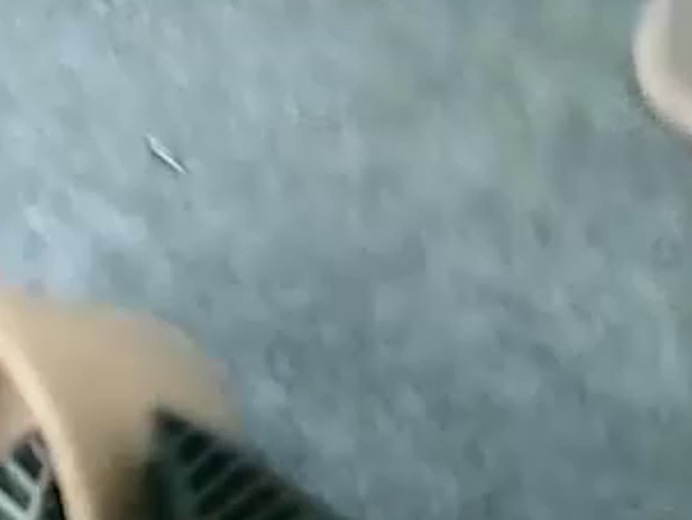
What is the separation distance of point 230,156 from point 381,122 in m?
0.033

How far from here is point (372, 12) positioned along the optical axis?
0.228 m

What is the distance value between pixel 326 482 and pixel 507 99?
0.281 feet

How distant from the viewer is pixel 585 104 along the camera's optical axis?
0.707 feet

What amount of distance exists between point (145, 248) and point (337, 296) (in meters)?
0.042

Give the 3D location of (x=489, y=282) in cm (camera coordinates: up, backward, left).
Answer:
(-0.4, -20.6, -2.7)

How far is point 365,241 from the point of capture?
0.692ft

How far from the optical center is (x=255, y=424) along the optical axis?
0.200m

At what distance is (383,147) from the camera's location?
217 mm

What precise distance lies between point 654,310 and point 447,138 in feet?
0.169

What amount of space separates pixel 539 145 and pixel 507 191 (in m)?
0.012

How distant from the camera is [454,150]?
216mm

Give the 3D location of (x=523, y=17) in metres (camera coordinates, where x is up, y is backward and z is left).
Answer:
(0.051, -0.223, -0.037)

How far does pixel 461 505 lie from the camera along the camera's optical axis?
7.59 inches

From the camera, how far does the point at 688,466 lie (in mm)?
192

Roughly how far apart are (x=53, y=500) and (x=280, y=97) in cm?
13.2

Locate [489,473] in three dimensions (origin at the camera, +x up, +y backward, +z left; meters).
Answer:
(-0.039, -0.194, -0.026)

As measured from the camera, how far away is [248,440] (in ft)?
0.651
